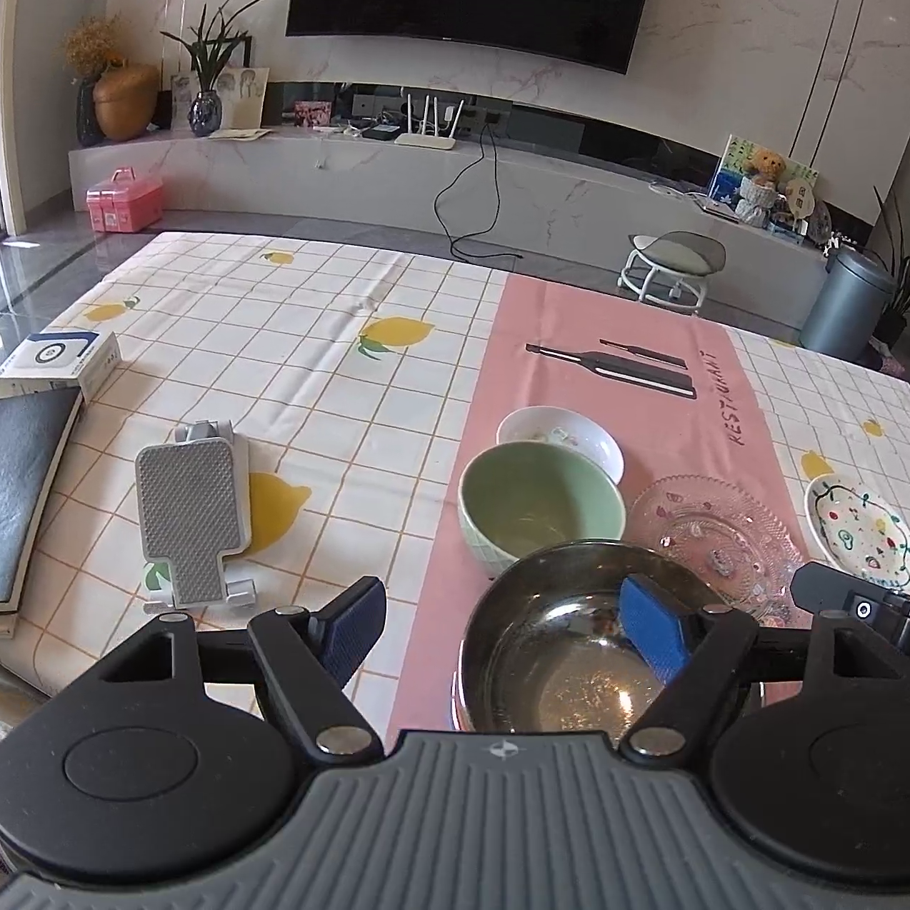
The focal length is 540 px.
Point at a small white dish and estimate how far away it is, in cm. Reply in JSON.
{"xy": [541, 424], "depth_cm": 42.4}
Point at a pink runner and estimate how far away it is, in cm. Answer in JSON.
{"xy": [716, 434], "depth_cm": 47.5}
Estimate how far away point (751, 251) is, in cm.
162.1
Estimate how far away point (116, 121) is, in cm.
141.0
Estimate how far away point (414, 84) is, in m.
1.559
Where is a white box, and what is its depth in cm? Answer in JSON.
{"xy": [49, 360], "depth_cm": 33.7}
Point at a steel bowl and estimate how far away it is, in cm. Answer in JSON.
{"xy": [549, 660], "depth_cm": 20.5}
